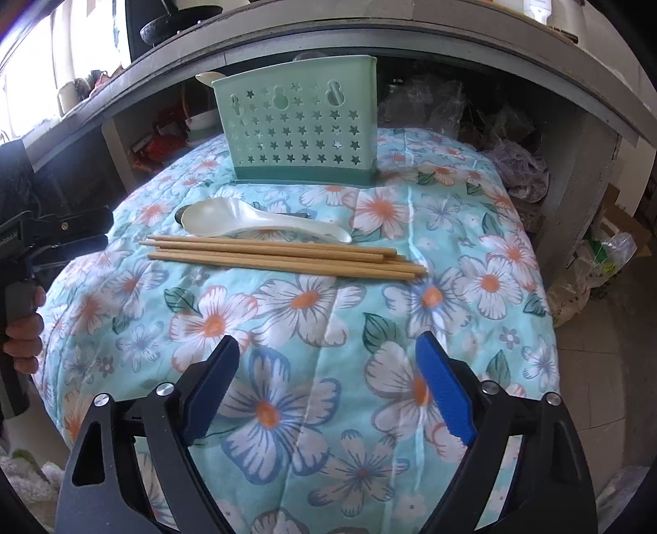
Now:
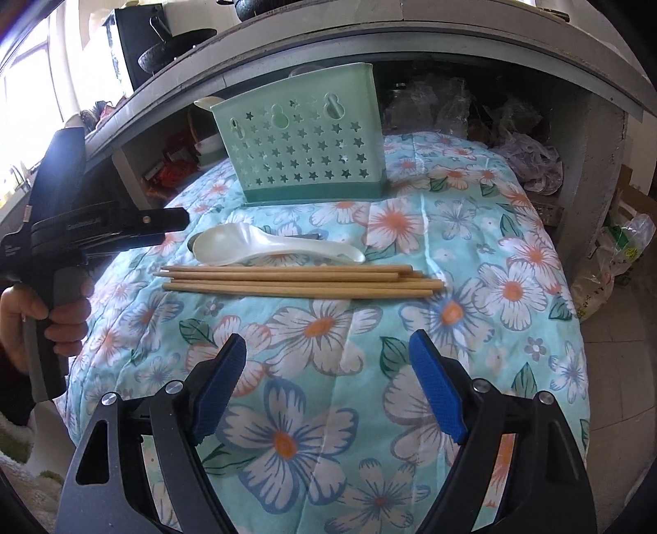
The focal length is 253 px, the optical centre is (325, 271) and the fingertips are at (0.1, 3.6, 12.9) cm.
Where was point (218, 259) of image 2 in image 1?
[206, 230]
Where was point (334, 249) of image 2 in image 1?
[322, 228]
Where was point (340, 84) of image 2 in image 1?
[344, 73]
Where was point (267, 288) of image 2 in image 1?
[255, 260]
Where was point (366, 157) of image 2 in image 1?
[360, 146]
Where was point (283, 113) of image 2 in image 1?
[284, 94]
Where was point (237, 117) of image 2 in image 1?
[238, 94]
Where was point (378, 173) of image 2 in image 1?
[369, 162]
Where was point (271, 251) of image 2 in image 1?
[260, 226]
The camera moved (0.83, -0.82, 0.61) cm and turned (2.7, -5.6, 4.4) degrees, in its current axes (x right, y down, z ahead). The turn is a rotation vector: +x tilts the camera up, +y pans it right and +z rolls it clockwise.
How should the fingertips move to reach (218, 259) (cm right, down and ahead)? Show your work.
In image 1: (206, 230)
Lens distortion: too large to triangulate
Depth by eye ≈ 22.3 cm
Right of the camera ≈ -10.1 cm
Down from the camera ≈ -1.1 cm
Offset = (right, down, depth) − fingertips = (-10.1, -1.1, 22.3) − (0.1, 3.6, 12.9) = (-10.2, -4.7, 9.4) cm
Between the fingers? no
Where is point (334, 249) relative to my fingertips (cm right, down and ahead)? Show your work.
In image 1: (322, 228)
Lens distortion: small
Corrected for the turn = (322, 228) rotated by (-2.7, 5.6, -4.4) degrees = (344, 239)
Disparity in x = 344 − 334 = 10 px
Pixels from centre = 344 − 325 = 19 px
Depth = (focal length × move right − pixels from centre × move ahead) / disparity = (253 × 0.83 − 19 × 0.61) / 10 = (209.99 − 11.59) / 10 = 198.4 / 10 = 19.8 cm
Right of the camera = (x − centre x) × depth / focal length = (334 − 325) × 19.8 / 253 = 0.7 cm
Down from the camera = (y − centre y) × depth / focal length = (249 − 271) × 19.8 / 253 = -1.7 cm
Offset = (right, down, depth) − fingertips = (0.7, -1.7, 19.8) − (0.1, 3.6, 12.9) = (0.6, -5.3, 6.9) cm
Between the fingers? no
